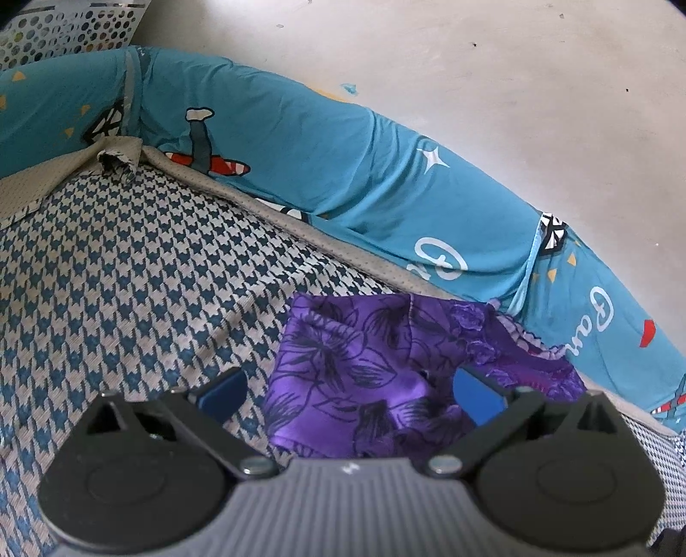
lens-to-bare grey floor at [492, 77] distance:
36.3 cm
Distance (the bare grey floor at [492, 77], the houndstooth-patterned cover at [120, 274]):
54.1 cm
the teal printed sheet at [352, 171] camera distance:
39.3 cm
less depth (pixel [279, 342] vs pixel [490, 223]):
pixel [279, 342]
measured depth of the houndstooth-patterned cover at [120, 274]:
24.3 cm
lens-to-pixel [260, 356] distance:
26.0 cm
